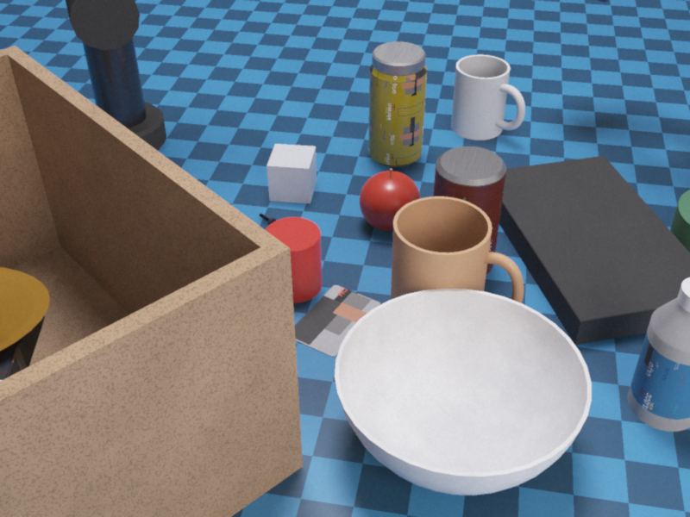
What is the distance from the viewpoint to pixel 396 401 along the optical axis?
0.708 m

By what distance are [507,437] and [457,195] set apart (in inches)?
8.88

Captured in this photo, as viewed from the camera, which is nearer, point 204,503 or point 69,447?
point 69,447

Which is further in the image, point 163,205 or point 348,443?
point 348,443

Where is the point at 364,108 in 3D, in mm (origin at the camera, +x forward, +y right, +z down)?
(1121, 26, -200)

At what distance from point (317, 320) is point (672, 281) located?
336mm

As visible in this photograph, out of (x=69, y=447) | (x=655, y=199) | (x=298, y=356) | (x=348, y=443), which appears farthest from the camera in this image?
(x=655, y=199)

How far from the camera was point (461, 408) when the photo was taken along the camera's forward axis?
0.709 meters

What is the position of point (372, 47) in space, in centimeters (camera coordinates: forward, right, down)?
(126.6, 4.1, -31.7)

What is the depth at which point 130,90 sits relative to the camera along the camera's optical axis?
0.990 metres

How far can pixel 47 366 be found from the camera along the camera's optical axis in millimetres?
452

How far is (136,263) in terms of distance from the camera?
725mm

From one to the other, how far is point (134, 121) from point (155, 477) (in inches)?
22.56

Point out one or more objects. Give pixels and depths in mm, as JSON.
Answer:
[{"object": "card", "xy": [332, 320], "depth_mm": 799}, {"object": "cylinder", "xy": [302, 254], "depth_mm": 784}]

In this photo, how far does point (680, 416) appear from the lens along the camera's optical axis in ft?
2.238

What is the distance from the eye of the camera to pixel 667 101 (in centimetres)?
113.1

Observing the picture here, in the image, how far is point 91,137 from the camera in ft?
2.225

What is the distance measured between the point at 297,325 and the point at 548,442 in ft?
0.853
